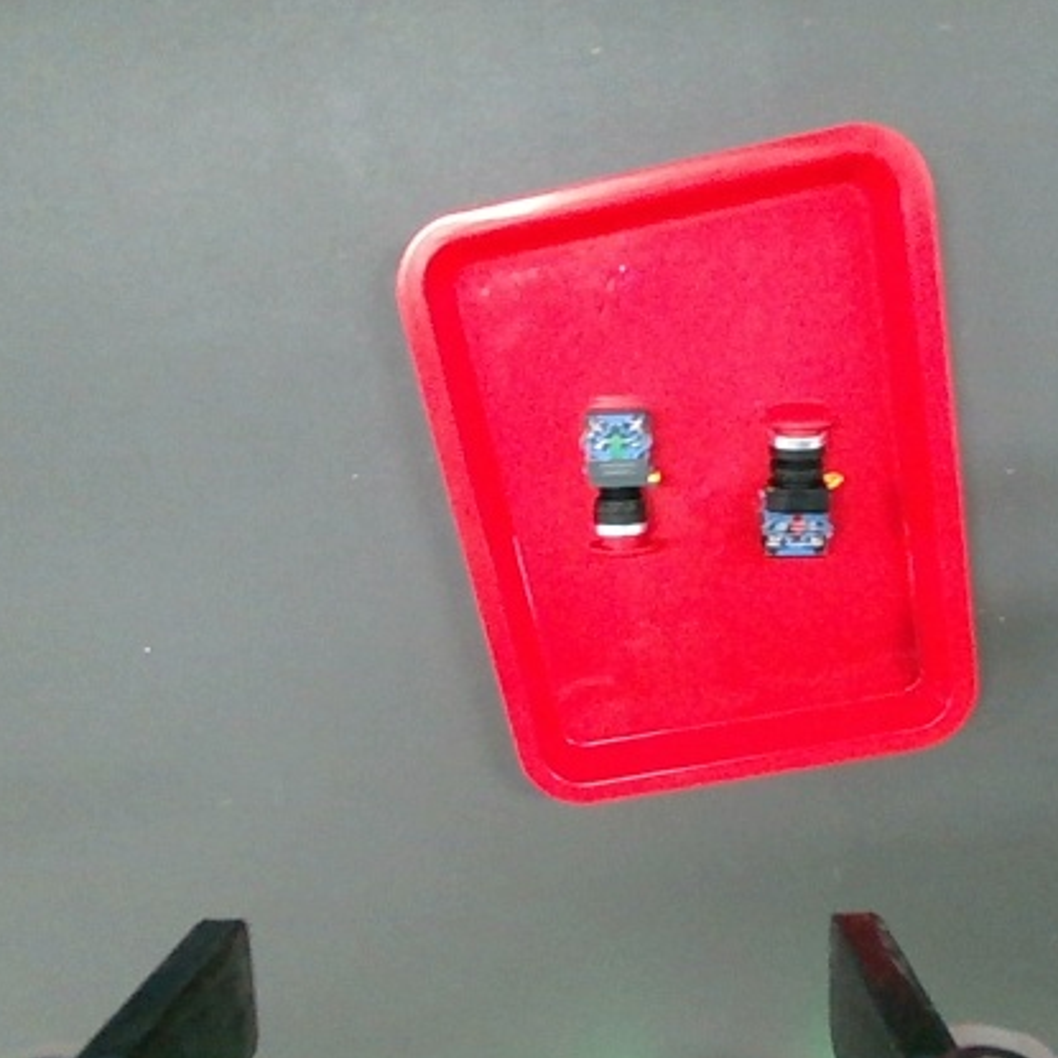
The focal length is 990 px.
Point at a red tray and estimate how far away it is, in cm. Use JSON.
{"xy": [715, 289], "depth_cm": 51.5}
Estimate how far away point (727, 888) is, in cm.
63.7
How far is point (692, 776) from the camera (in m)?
0.585
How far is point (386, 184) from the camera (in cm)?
50.2
